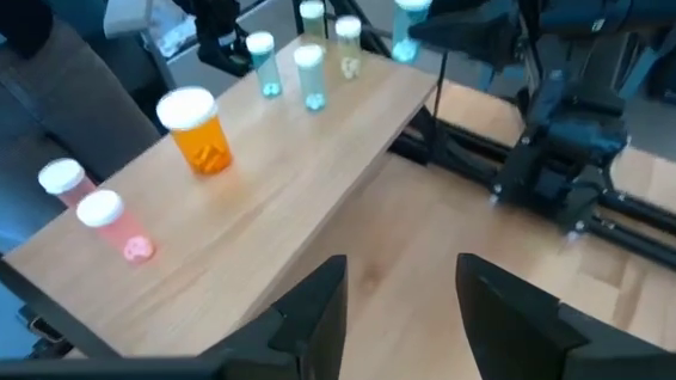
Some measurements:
### How far should the jaws open to grab the ribbed white cap @ column 185, row 110? Measure in centimeters. Format: JSON
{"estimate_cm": 4.7}

### distance the ribbed white cap @ column 185, row 110 and the bottle @ column 307, row 55
Measure in centimeters. Format: JSON
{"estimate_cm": 13.0}

### Which one is less deep in the scene, the ribbed white cap @ column 185, row 110 or the bottle @ column 307, row 55? Format: JSON
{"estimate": "ribbed white cap"}

